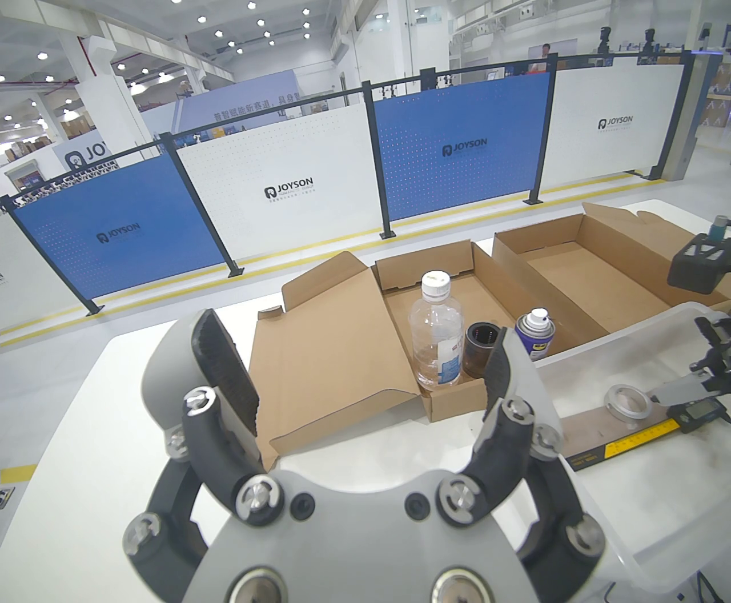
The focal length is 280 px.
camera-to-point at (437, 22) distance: 2.47 m
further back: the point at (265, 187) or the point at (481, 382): the point at (265, 187)
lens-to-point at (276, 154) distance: 2.05 m
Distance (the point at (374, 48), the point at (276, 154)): 1.70 m
